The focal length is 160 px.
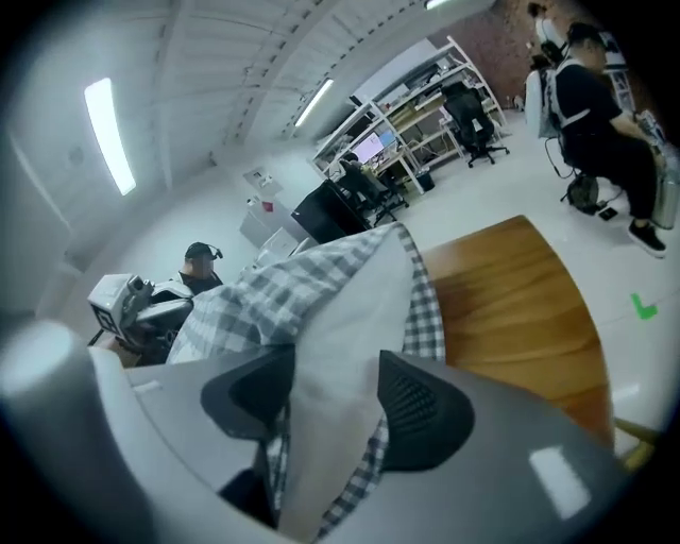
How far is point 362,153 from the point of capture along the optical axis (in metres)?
2.472

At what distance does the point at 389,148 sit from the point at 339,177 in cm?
101.9

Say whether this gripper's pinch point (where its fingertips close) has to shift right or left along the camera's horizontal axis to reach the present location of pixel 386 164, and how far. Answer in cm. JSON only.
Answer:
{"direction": "right", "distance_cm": 68.7}

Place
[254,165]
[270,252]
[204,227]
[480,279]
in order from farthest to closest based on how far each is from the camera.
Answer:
[254,165]
[204,227]
[270,252]
[480,279]

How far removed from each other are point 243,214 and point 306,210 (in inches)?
53.43

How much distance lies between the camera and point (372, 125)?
7.547 feet

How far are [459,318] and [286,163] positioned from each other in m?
3.645

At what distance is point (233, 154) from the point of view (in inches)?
81.40

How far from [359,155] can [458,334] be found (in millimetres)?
3230

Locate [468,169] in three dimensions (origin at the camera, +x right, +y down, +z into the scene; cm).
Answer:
(177.2, -140.0, 162.3)

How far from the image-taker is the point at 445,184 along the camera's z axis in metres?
1.806

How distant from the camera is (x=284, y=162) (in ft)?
9.029

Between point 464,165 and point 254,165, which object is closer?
point 464,165

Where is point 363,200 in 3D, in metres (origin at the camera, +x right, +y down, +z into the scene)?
(0.350, -1.005, 2.148)

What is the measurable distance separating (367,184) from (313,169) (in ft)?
6.491

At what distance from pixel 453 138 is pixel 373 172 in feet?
5.318

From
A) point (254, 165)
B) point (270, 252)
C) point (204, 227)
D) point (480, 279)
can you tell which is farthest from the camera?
point (254, 165)

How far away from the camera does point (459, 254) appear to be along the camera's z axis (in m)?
0.229

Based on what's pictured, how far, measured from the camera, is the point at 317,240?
5.360 ft

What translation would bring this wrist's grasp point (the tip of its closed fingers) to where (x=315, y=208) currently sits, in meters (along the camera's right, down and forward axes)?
(-0.209, -0.613, 1.270)

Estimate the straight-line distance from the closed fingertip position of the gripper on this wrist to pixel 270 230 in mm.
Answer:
2043

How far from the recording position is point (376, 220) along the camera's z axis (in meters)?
2.435

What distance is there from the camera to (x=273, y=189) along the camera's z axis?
2.397 m

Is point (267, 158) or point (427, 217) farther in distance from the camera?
point (267, 158)

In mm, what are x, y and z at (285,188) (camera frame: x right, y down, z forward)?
(-983, -1510, 2660)

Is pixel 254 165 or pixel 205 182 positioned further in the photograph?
pixel 254 165
